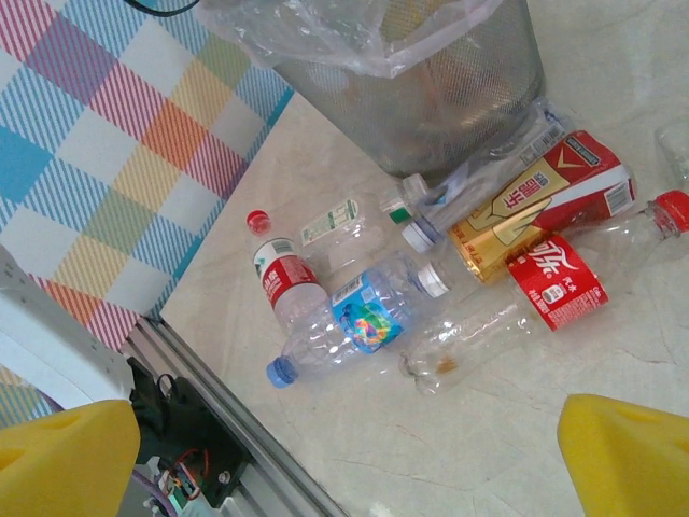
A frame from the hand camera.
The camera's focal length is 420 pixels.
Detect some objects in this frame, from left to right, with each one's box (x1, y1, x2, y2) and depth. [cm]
1. colorful checkered cloth: [0, 0, 292, 348]; 67.8 cm
2. clear plastic bag: [194, 0, 505, 79]; 29.7 cm
3. metal mesh trash can: [205, 0, 544, 181]; 34.9 cm
4. clear plastic bottle: [247, 210, 328, 333]; 46.9 cm
5. clear plastic bottle: [267, 252, 439, 388]; 38.1 cm
6. clear plastic bottle: [296, 177, 427, 279]; 46.6 cm
7. clear plastic bottle: [400, 191, 689, 394]; 30.1 cm
8. clear plastic bottle: [403, 97, 574, 253]; 37.9 cm
9. clear plastic bottle: [656, 116, 689, 191]; 34.8 cm

